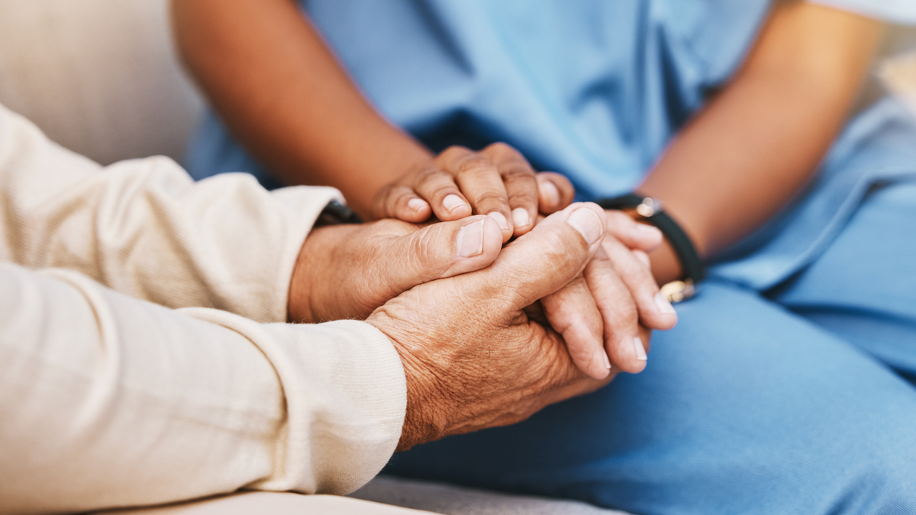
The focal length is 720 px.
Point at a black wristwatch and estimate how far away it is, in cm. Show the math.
Pixel: (673, 236)
Edges: (630, 194), (697, 287)
Size in the image = √((697 - 630)² + (287 - 194)²) = 115 px
Real size ≈ 6.0 cm
Depth = focal length × real size / size in the image = 720 × 6.0 / 115 = 37.6 cm
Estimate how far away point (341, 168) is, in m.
0.382
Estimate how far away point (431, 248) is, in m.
0.271
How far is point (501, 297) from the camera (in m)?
0.269
